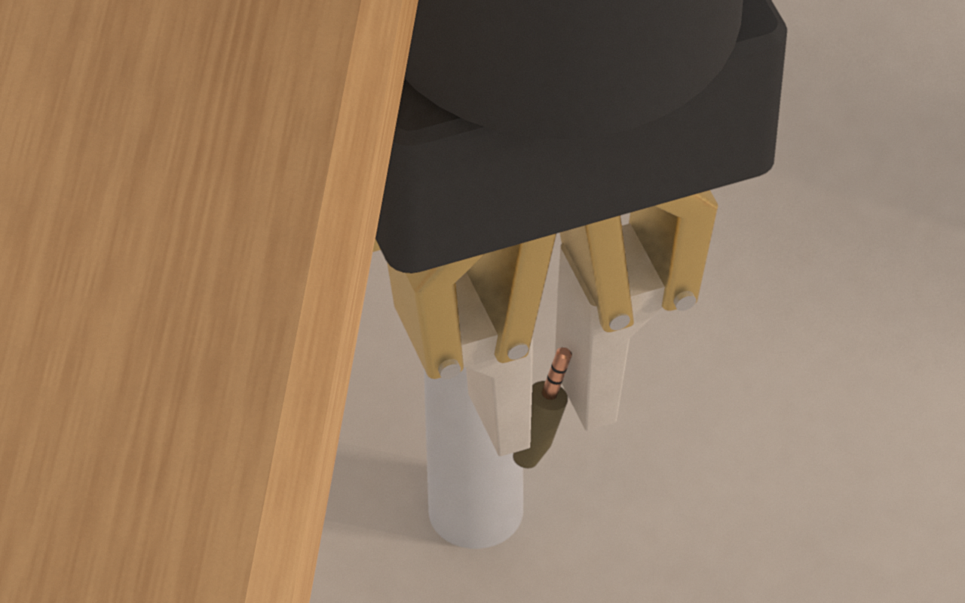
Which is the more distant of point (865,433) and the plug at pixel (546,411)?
Point (865,433).
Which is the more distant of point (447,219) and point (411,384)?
Point (411,384).
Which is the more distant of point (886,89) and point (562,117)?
Point (886,89).
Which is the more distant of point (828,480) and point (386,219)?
Point (828,480).
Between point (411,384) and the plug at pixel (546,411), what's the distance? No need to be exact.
Approx. 35 cm.
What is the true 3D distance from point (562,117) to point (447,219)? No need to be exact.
Approx. 4 cm.
